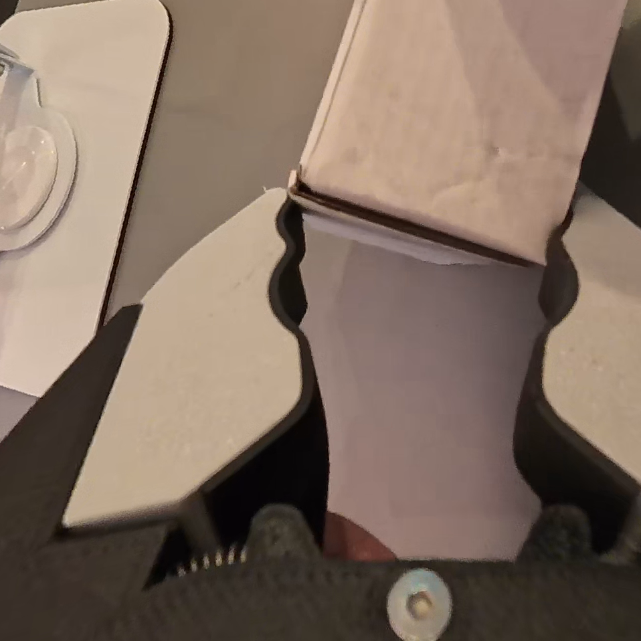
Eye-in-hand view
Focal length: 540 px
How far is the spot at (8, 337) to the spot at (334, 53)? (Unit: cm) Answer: 23.7
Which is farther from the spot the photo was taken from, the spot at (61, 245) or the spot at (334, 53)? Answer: spot at (61, 245)
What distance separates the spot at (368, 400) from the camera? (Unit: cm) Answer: 22.1
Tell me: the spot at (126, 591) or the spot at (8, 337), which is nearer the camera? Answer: spot at (126, 591)
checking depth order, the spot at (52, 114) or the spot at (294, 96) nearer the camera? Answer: spot at (294, 96)
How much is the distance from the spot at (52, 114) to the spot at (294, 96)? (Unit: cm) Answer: 16.4
